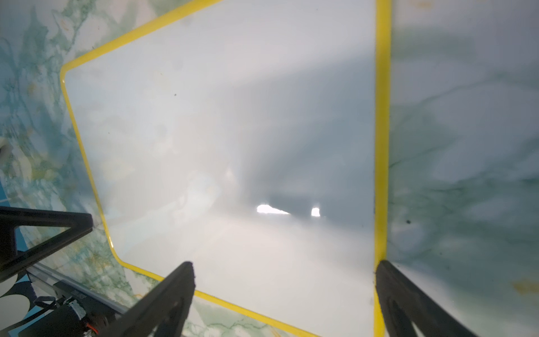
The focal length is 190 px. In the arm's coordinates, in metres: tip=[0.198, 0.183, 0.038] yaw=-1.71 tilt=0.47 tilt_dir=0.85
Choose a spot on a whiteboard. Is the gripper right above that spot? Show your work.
Whiteboard: at (223, 114)
Spot straight below the gripper: (298, 237)
Offset right in the picture: about -0.053 m
Offset up in the picture: about 0.074 m
Picture right, in the arm's axes = (cos(yaw), sin(yaw)) = (cos(-1.71), sin(-1.71)) = (-0.139, -0.990)
Picture up, in the arm's axes = (-sin(yaw), cos(yaw)) = (0.990, -0.139)
Move = offset right * picture right + offset up * picture up = -0.053 * (-0.139, -0.990) + 0.074 * (0.990, -0.139) = (0.081, 0.042) m
New position = tip + move = (0.198, 0.183) + (0.081, 0.042) = (0.279, 0.225) m
Length of the move = sqrt(0.081^2 + 0.042^2) = 0.091 m
Lined up (within 0.02 m)? 0.091 >= 0.02, so no
